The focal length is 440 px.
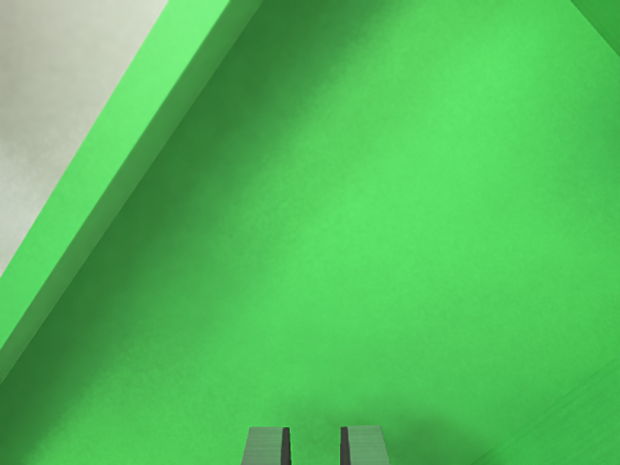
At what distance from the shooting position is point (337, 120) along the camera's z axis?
0.12 metres

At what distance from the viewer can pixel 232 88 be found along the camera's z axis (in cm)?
11.5

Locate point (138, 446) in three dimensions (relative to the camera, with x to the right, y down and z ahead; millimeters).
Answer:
(-65, 81, 167)

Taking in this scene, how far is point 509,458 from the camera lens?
0.530 ft

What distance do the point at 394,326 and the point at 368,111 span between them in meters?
0.07

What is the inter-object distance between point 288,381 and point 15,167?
108 millimetres

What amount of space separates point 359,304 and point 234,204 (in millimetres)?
51

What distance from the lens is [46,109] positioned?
4.69 inches

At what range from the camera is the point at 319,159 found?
123mm

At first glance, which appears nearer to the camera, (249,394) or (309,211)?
(309,211)

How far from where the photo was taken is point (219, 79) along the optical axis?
0.373ft

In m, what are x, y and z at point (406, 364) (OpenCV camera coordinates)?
(0.033, 0.046, 0.153)

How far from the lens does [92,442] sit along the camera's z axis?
0.17 meters

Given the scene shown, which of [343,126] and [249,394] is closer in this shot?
[343,126]

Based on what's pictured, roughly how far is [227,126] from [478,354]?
111mm

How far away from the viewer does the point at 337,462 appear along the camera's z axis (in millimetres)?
172
